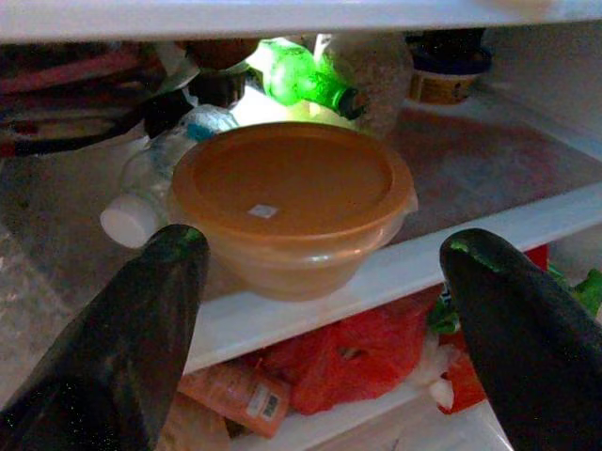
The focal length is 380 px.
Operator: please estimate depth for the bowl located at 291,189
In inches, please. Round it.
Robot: I'd say 9 in.
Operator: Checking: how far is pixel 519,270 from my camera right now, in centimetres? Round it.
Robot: Approximately 8 cm.
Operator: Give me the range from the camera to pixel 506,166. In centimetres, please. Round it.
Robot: 38 cm or so.
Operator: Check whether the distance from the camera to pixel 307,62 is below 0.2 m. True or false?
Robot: false
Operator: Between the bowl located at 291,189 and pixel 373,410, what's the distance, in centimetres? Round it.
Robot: I get 32 cm.
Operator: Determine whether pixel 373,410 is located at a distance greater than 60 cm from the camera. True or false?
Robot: false
